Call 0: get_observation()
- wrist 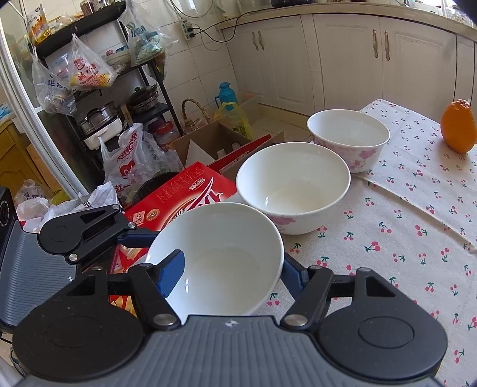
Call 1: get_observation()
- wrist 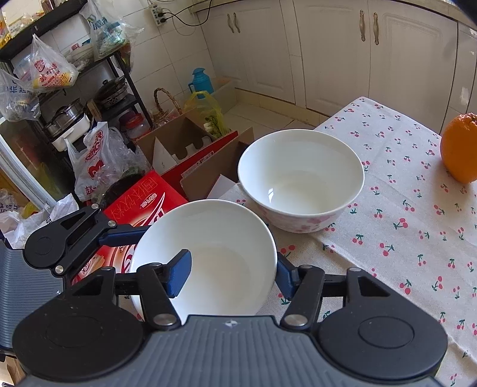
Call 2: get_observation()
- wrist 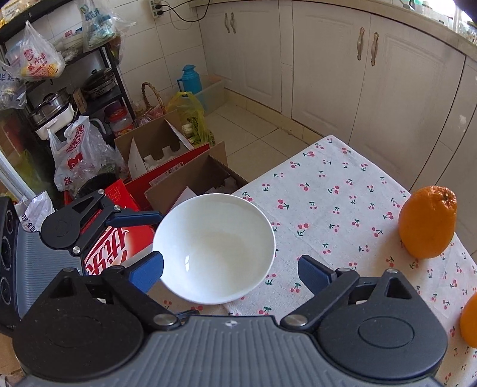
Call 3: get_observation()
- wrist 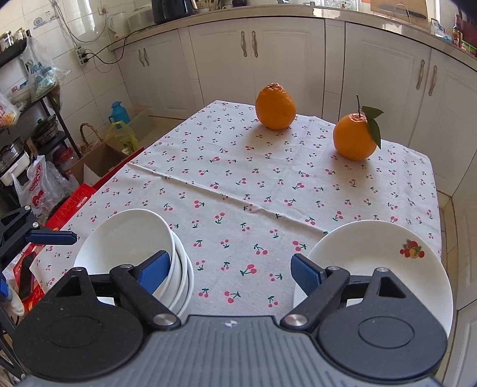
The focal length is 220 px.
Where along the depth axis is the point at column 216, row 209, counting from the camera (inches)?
12.1
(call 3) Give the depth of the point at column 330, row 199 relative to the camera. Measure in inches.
11.6
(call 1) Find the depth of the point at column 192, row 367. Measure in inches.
1.6
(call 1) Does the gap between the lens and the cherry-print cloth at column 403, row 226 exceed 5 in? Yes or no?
Yes.
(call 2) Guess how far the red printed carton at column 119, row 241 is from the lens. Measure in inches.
16.9
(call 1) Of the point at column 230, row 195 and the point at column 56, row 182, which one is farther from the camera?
point at column 56, row 182
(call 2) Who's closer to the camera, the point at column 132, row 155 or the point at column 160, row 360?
point at column 160, row 360
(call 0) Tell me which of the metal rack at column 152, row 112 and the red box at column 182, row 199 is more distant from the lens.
metal rack
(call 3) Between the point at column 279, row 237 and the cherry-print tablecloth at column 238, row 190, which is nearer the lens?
point at column 279, row 237
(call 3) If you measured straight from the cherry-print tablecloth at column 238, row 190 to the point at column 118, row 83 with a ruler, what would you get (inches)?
72.1
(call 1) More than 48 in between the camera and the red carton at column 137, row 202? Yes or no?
No.
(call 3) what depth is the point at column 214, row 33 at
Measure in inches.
36.0
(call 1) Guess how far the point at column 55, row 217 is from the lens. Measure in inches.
20.4
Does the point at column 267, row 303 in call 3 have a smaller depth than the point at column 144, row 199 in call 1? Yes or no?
Yes.
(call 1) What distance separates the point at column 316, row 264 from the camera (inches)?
7.2
